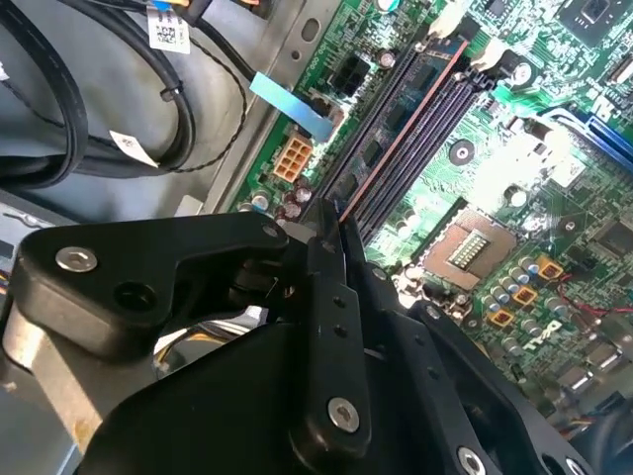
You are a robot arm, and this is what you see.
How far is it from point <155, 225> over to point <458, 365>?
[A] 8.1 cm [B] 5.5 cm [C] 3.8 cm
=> [A] 8.1 cm
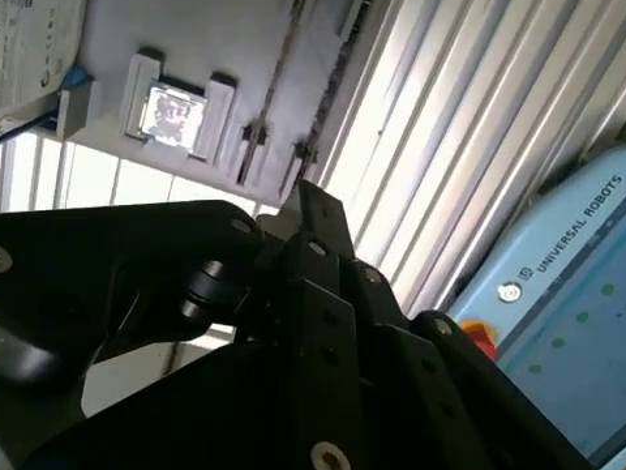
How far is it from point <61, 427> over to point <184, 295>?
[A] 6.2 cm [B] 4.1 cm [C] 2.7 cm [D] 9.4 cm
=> [B] 4.1 cm
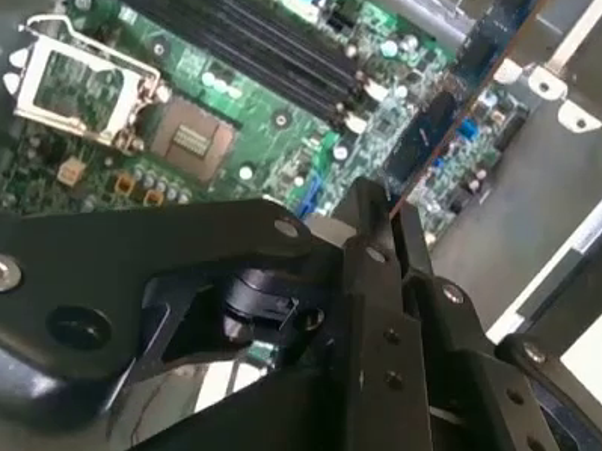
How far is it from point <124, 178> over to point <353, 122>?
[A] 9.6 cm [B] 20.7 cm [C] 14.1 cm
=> [C] 14.1 cm
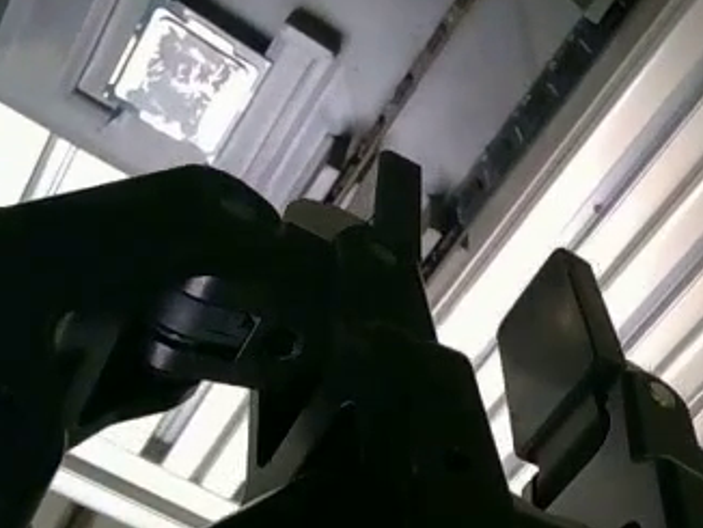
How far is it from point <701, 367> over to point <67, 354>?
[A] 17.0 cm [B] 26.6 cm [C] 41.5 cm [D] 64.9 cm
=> [B] 26.6 cm
